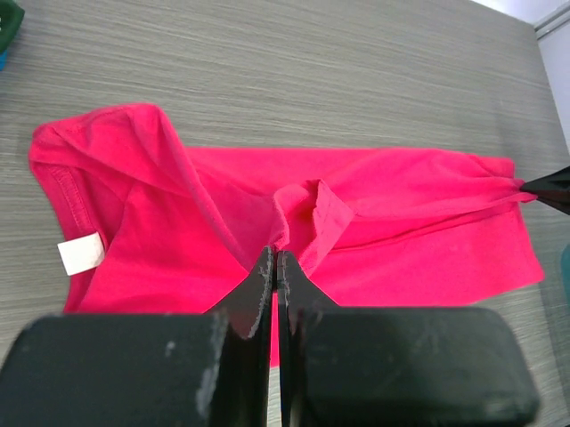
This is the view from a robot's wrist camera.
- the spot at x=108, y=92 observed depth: 31.6 cm
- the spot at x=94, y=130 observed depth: 28.7 cm
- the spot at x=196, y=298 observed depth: 29.9 cm
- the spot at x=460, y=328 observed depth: 3.3 cm
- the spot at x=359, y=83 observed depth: 45.7 cm
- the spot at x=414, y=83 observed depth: 50.6 cm
